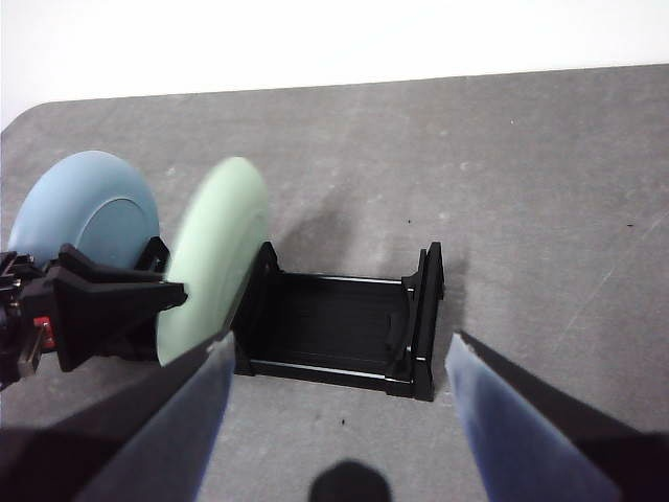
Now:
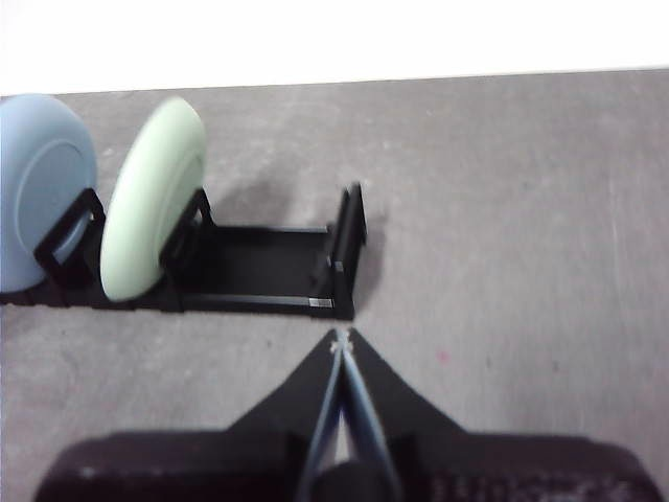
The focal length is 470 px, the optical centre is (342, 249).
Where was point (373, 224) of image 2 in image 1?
[452, 272]
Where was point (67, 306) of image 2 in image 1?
[141, 361]
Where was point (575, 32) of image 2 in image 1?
out of view
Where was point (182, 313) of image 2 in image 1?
[253, 376]
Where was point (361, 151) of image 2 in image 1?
[434, 174]
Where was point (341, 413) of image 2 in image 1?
on the gripper
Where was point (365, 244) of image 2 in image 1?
[443, 300]
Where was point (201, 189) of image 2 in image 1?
[265, 242]
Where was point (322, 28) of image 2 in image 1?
[389, 23]
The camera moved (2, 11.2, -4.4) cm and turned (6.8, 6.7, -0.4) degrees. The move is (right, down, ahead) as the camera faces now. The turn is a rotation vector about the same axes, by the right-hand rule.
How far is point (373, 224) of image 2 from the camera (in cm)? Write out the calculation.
Match in image 1: (452, 272)
Lens distortion: small
With the camera's turn undone = (452, 272) rotated by (-6.8, -6.7, 0.4) degrees = (396, 328)
Shift in y = 328 - 224 = 104 px
Pixels from centre = 328 - 249 = 79 px
Depth = (focal length · move down - pixels from centre · move ahead) / shift = (470 · 11.2 - 79 · (-4.4)) / 104 = (5264 - (-347.6)) / 104 = 5611.6 / 104 = 54.0 cm
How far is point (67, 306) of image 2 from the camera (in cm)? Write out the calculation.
Match in image 1: (141, 361)
Lens distortion: small
With the camera's turn undone = (141, 361) rotated by (-6.8, -6.7, 0.4) degrees = (62, 429)
Shift in y = 429 - 306 = 123 px
Pixels from centre = 429 - 249 = 180 px
Depth = (focal length · move down - pixels from centre · move ahead) / shift = (470 · 11.2 - 180 · (-4.4)) / 123 = (5264 - (-792)) / 123 = 6056 / 123 = 49.2 cm
